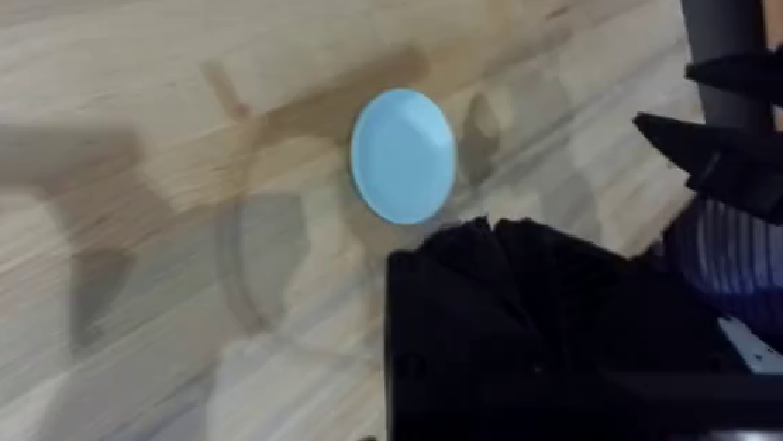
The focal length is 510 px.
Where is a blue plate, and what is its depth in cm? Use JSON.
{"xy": [404, 157], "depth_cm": 43.8}
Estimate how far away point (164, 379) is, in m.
0.318
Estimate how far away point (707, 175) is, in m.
0.325
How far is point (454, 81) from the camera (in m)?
0.483
